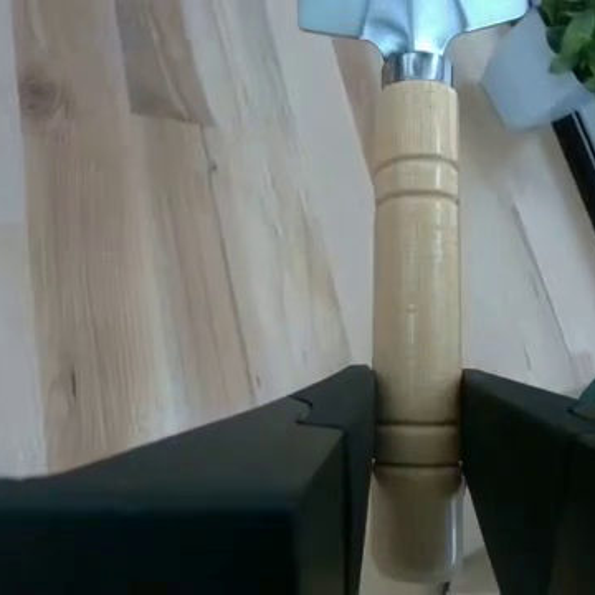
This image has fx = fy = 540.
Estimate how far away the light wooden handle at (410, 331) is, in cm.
10.0
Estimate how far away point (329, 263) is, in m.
0.276
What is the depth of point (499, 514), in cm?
7.5
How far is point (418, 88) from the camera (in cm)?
10.5
